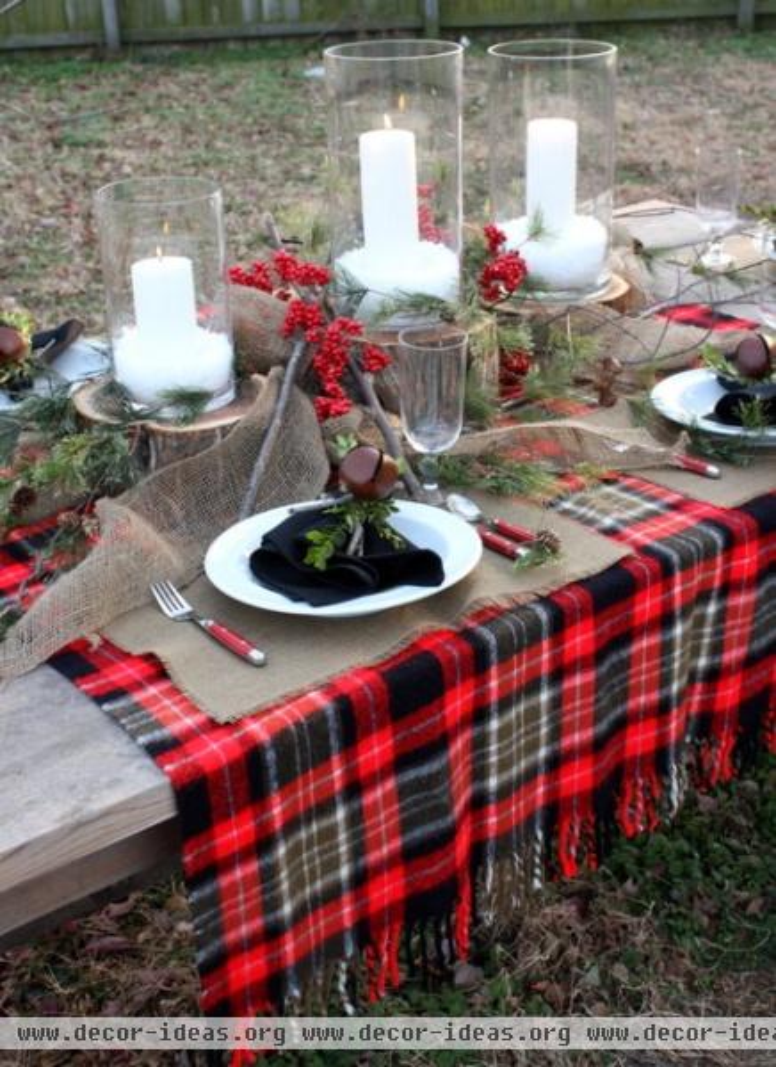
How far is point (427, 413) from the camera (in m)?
1.56
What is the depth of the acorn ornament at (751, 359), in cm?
181.6
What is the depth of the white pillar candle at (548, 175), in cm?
204.5
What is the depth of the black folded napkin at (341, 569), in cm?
138.4
